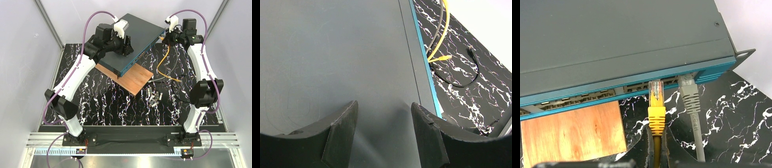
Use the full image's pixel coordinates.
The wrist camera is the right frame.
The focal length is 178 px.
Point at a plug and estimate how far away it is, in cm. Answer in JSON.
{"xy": [656, 92], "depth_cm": 13.7}
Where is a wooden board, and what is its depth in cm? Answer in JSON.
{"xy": [573, 132], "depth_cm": 39.7}
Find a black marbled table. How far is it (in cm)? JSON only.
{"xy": [731, 119], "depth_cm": 43.7}
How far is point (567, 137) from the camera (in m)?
0.394
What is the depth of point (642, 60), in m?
0.126
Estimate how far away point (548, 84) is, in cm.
11.3
